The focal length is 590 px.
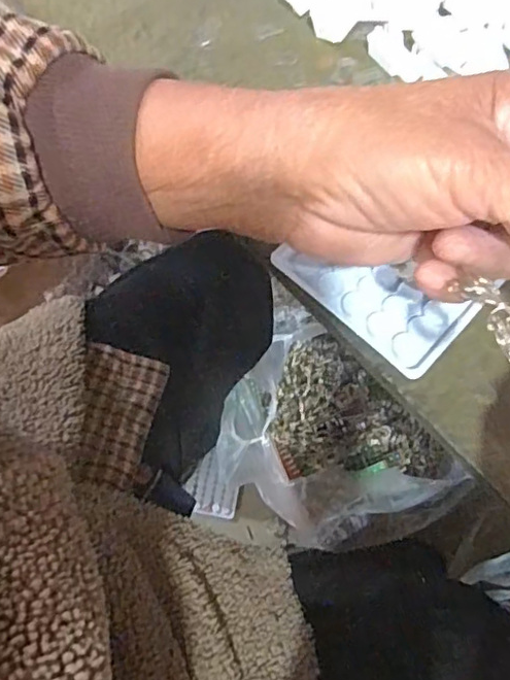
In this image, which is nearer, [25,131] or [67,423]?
[25,131]

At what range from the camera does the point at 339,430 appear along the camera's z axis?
829mm

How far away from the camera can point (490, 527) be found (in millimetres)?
900

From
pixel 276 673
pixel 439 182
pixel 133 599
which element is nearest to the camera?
pixel 439 182

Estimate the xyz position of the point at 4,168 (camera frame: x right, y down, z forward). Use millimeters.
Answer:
(-86, -60, 219)

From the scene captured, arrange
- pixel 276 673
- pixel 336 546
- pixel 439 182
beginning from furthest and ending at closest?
pixel 336 546 > pixel 276 673 > pixel 439 182

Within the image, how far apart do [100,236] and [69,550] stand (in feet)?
0.429

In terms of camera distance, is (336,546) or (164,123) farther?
(336,546)

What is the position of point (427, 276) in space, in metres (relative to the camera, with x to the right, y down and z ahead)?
(0.063, -0.023, 0.210)

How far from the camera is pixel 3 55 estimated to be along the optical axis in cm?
22.0

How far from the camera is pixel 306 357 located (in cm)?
84.7

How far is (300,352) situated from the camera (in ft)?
2.789

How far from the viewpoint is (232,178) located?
212 mm

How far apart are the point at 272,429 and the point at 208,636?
462 millimetres

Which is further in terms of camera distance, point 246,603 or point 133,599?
point 246,603

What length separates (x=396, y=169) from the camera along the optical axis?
18.0 centimetres

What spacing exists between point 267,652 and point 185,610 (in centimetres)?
6.7

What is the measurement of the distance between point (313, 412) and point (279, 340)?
0.127 metres

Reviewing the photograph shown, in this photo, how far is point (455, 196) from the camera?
0.592 feet

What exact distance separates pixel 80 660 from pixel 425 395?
174 mm

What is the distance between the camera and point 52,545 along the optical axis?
0.239 meters

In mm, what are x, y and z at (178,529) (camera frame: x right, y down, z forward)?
(-50, 129, 413)

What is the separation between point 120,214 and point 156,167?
0.034m
